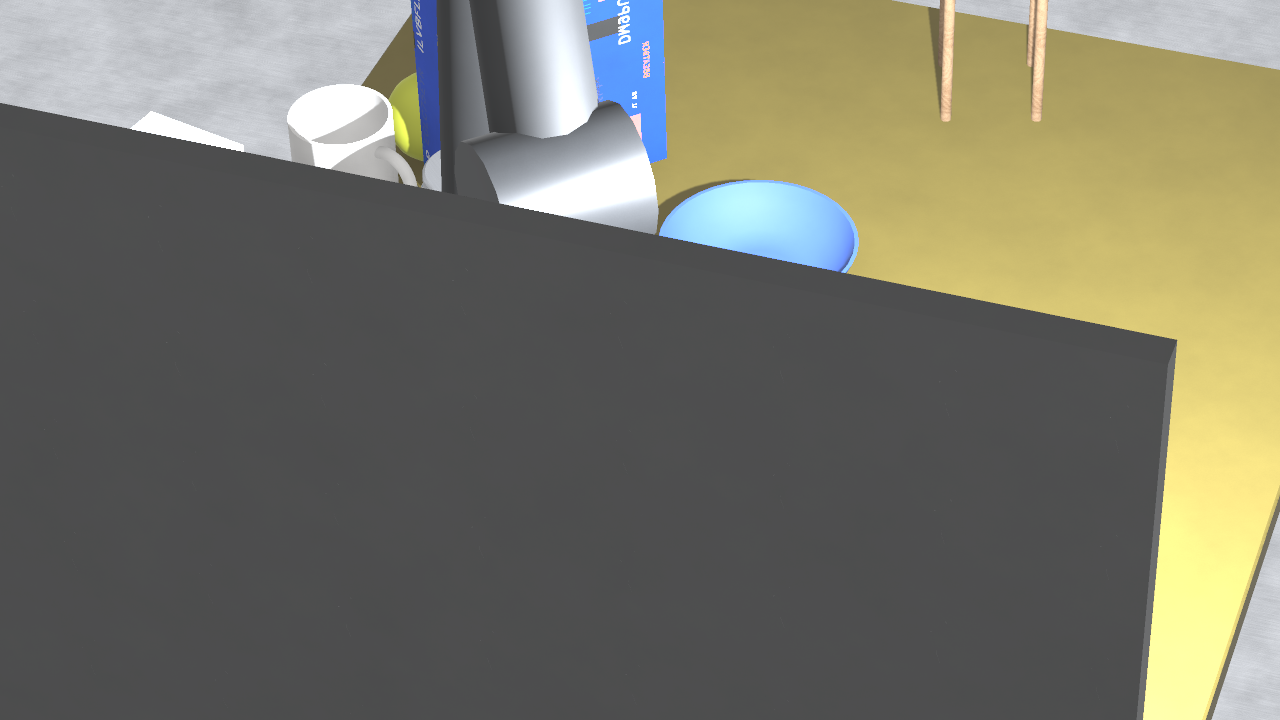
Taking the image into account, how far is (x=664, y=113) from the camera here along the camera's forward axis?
9.295ft

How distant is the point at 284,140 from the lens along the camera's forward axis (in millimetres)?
4091

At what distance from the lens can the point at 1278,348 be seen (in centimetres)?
266.8

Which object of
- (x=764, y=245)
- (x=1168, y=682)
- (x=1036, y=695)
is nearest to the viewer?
(x=1036, y=695)

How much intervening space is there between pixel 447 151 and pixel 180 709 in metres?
0.410

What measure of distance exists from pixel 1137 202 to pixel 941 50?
231mm

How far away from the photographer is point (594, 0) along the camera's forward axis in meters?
2.735

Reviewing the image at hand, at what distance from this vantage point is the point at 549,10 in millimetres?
2118

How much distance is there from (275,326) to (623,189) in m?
0.231

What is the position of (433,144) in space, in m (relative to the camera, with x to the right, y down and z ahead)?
(-0.158, -0.165, 2.789)

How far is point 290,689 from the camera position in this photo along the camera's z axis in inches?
86.49

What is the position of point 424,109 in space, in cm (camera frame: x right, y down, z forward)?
(-16.4, -19.1, 278.2)

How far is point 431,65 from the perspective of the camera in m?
2.731

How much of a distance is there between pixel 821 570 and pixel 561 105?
32.8 centimetres

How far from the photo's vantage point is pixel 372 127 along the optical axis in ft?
9.260

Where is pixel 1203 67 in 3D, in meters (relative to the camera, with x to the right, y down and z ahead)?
(0.454, -0.236, 2.936)

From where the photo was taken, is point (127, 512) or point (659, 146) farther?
point (659, 146)

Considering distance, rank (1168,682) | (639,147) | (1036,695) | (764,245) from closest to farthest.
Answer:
(1036,695), (639,147), (1168,682), (764,245)

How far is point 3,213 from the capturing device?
2022 millimetres

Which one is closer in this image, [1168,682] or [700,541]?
[700,541]

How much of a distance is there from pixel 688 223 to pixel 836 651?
79.3cm

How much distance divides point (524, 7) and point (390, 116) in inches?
26.35
